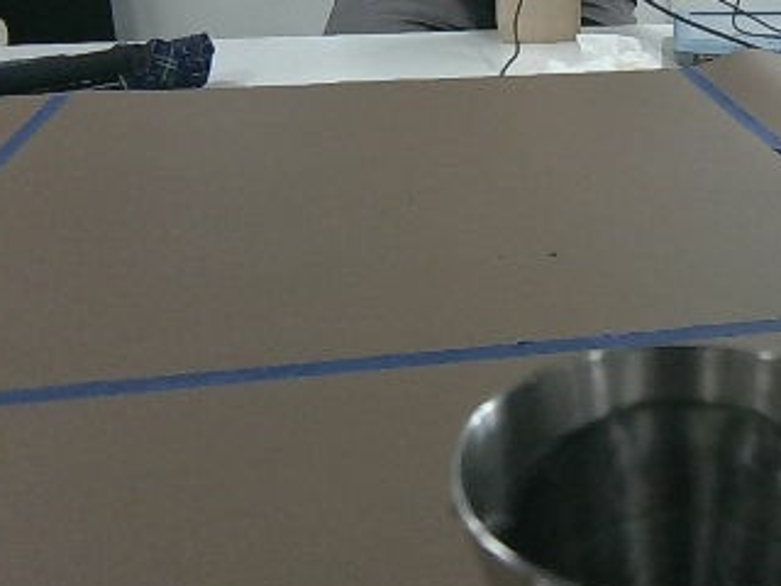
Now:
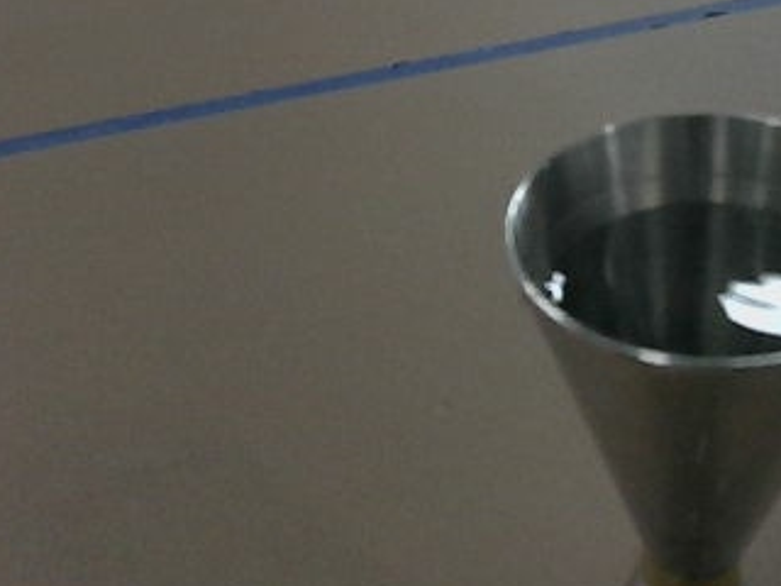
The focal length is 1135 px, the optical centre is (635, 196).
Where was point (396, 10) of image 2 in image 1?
[534, 293]
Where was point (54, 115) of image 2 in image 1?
[191, 361]
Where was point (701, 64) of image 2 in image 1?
out of view
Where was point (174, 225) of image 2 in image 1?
[267, 477]
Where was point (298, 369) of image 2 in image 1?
out of view
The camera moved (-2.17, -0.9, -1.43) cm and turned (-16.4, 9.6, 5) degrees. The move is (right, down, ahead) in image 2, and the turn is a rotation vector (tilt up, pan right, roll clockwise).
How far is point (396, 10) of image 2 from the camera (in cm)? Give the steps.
Match in image 1: (534, 293)
Lens distortion: small
Corrected for the turn = (534, 293) rotated by (16.4, -9.6, -5) degrees = (328, -20)
Disparity in x = 328 - 396 = -68 px
Pixels from centre = 328 - 635 = -307 px
Depth = (focal length × move right - pixels from centre × move ahead) / disparity = (1135 × (-2.17) - (-307) × (-1.43)) / (-68) = (-2462.95 - 439.01) / (-68) = -2901.96 / (-68) = 42.7 cm
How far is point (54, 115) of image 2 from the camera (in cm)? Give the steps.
Match in image 1: (191, 361)
Lens distortion: small
Corrected for the turn = (191, 361) rotated by (16.4, -9.6, -5) degrees = (-40, 84)
Disparity in x = -40 - 54 = -94 px
Pixels from centre = -40 - 635 = -675 px
Depth = (focal length × move right - pixels from centre × move ahead) / disparity = (1135 × (-2.17) - (-675) × (-1.43)) / (-94) = (-2462.95 - 965.25) / (-94) = -3428.2 / (-94) = 36.5 cm
